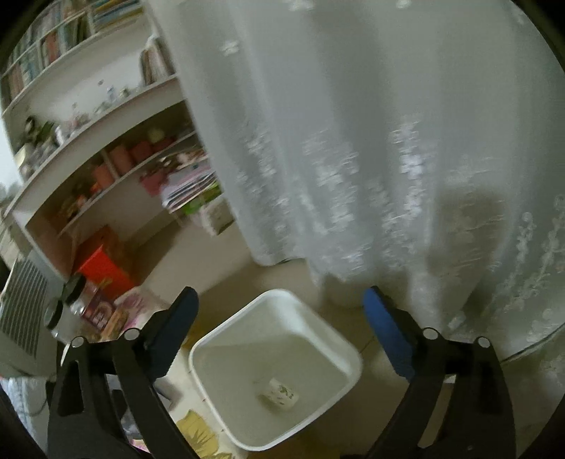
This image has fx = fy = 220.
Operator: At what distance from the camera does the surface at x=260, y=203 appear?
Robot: About 57.7 centimeters.
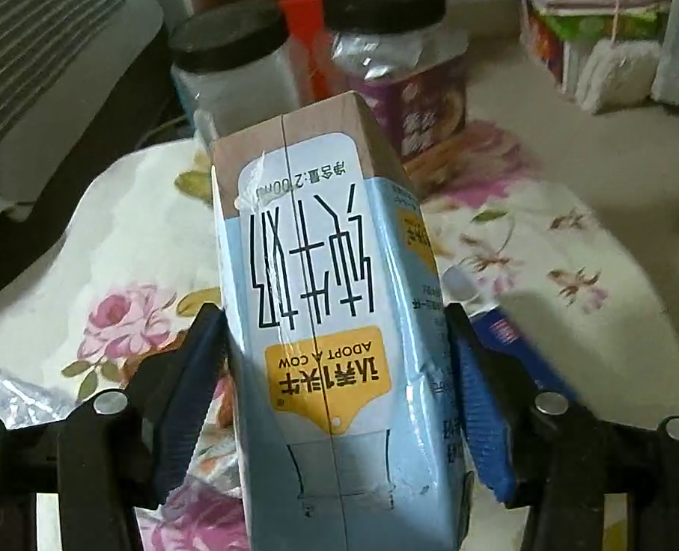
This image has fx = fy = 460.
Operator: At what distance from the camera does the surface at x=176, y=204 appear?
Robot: About 41.2 centimeters.
